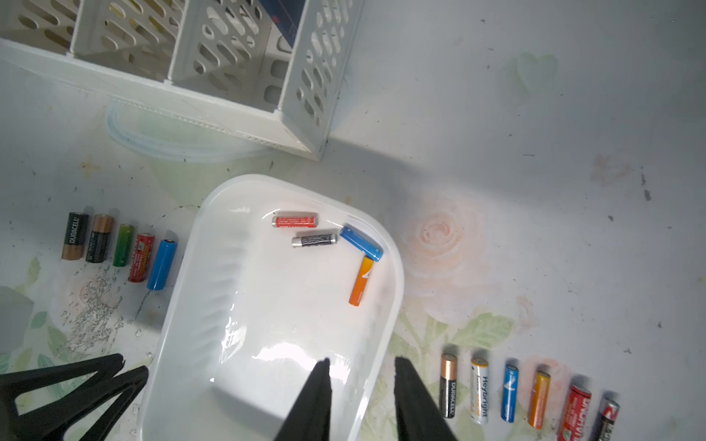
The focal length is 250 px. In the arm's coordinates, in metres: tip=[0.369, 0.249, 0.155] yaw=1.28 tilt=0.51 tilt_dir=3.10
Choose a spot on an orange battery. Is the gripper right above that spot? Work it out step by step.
Orange battery: pixel (366, 267)
Going straight down, the gripper lands at: (376, 288)
Offset right in the image ≈ -0.009 m
Offset up in the image ≈ 0.019 m
Image right, in the arm's axes = (cos(yaw), sin(yaw)) = (cos(1.28), sin(1.28)) = (0.287, 0.958)
Image up, in the arm's axes = (-sin(yaw), cos(yaw)) = (-0.958, 0.287)
Move = offset right · image right + offset up · image up = -0.009 · (0.287, 0.958) + 0.019 · (-0.958, 0.287) = (-0.021, -0.003) m
New position = tip + move = (0.369, 0.249) + (-0.021, -0.003) = (0.348, 0.246) m
Length of the move = √((-0.021)² + (-0.003)²) = 0.021 m
Lined up (within 0.02 m)? 0.021 ≥ 0.02, so no
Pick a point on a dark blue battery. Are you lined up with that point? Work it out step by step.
Dark blue battery: pixel (167, 245)
Going straight down, the gripper lands at: (376, 288)
Offset right in the image ≈ -0.216 m
Offset up in the image ≈ 0.035 m
Image right, in the arm's axes = (cos(yaw), sin(yaw)) = (cos(1.28), sin(1.28)) = (0.287, 0.958)
Image up, in the arm's axes = (-sin(yaw), cos(yaw)) = (-0.958, 0.287)
Move = offset right · image right + offset up · image up = -0.216 · (0.287, 0.958) + 0.035 · (-0.958, 0.287) = (-0.096, -0.197) m
New position = tip + move = (0.369, 0.249) + (-0.096, -0.197) = (0.273, 0.052) m
Length of the move = √((-0.096)² + (-0.197)²) = 0.219 m
Lined up (within 0.02 m)? 0.219 ≥ 0.02, so no
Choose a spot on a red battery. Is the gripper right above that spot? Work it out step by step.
Red battery: pixel (145, 239)
Going straight down, the gripper lands at: (376, 288)
Offset right in the image ≈ -0.244 m
Offset up in the image ≈ 0.041 m
Image right, in the arm's axes = (cos(yaw), sin(yaw)) = (cos(1.28), sin(1.28)) = (0.287, 0.958)
Image up, in the arm's axes = (-sin(yaw), cos(yaw)) = (-0.958, 0.287)
Move = offset right · image right + offset up · image up = -0.244 · (0.287, 0.958) + 0.041 · (-0.958, 0.287) = (-0.109, -0.222) m
New position = tip + move = (0.369, 0.249) + (-0.109, -0.222) = (0.260, 0.027) m
Length of the move = √((-0.109)² + (-0.222)²) = 0.247 m
Lined up (within 0.02 m)? 0.247 ≥ 0.02, so no
